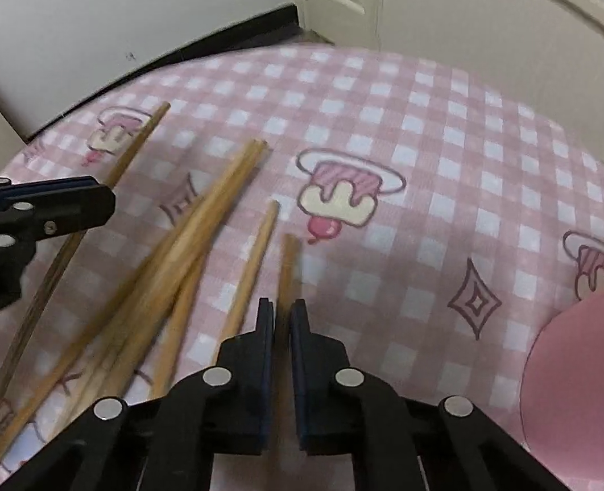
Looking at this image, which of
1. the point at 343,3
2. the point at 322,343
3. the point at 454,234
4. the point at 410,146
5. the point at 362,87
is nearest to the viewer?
the point at 322,343

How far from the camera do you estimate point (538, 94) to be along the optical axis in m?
0.269

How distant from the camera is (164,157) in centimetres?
18.2

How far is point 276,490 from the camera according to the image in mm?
107

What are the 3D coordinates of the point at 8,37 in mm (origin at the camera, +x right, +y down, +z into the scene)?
(-1063, -742, 766)

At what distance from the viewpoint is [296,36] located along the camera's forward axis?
4.606 feet

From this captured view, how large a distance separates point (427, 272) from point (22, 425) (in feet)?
0.674

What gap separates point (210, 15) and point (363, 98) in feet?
4.633

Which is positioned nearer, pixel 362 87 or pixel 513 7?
pixel 362 87

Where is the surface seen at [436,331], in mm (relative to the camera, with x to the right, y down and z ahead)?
(53, 34, 130)

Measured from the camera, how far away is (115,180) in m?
0.171

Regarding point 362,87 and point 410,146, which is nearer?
point 410,146

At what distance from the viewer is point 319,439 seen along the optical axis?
69 millimetres

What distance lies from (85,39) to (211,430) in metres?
1.475

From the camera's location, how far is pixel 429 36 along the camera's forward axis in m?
0.352

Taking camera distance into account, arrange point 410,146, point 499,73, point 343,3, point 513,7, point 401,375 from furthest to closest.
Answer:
point 343,3
point 499,73
point 513,7
point 410,146
point 401,375

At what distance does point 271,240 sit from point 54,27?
1.390m

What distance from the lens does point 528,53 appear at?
251 millimetres

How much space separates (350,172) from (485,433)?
0.433 ft

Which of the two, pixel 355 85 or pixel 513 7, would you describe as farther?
pixel 513 7

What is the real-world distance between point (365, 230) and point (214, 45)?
151.7 cm

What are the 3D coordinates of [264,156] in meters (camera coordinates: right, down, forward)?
(-0.019, -0.046, 0.175)

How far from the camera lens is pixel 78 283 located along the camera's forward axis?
150 mm
